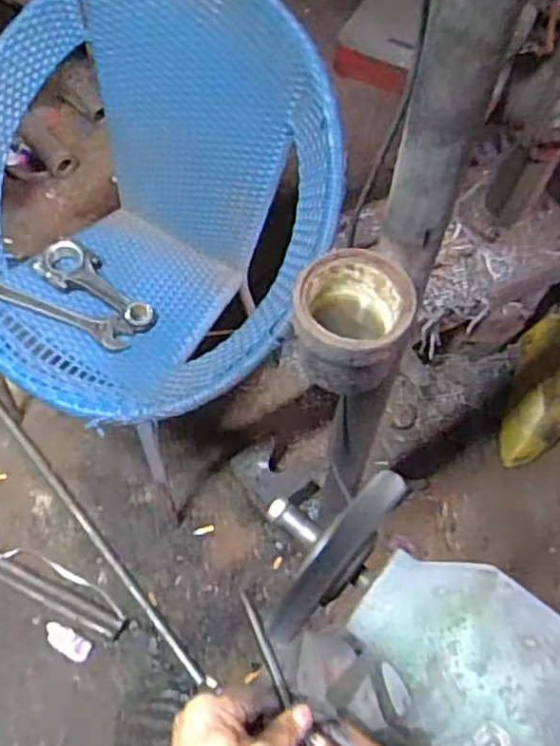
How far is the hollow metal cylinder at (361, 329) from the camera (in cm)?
69.3
